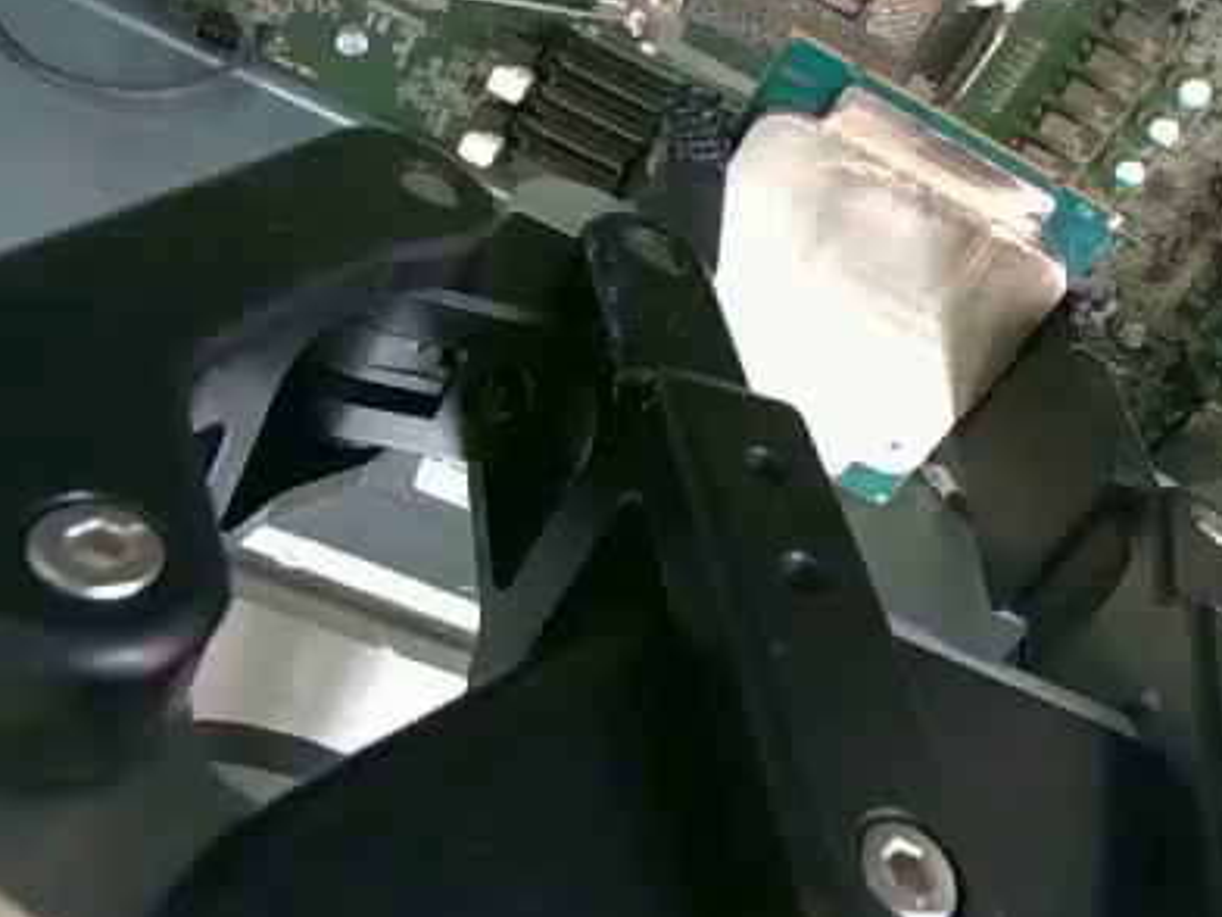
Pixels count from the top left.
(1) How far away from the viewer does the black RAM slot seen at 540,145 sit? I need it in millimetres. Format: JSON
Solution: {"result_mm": 325}
